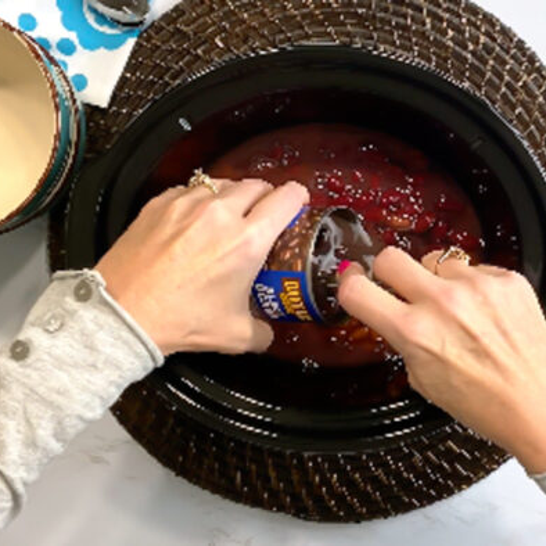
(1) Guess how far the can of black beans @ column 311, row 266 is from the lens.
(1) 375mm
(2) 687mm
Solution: 2
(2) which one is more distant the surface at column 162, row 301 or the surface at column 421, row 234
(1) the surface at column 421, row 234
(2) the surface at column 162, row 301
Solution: 1
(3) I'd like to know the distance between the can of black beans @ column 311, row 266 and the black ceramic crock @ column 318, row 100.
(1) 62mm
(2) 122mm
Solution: 2
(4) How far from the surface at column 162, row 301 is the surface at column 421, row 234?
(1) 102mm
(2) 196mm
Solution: 2
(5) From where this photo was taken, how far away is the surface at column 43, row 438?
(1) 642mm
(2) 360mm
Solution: 1
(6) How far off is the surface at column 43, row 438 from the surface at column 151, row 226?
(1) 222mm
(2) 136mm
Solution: 2
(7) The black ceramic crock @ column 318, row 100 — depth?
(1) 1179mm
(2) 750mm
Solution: 2
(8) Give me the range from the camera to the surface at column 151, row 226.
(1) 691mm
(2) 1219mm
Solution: 1
